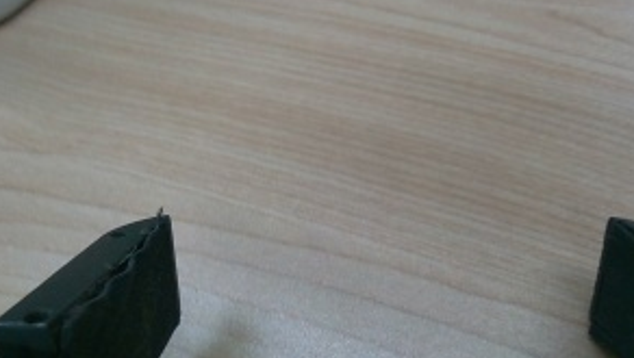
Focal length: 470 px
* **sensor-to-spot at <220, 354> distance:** 104 millimetres
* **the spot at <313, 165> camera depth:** 129 millimetres
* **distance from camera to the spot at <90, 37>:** 175 millimetres
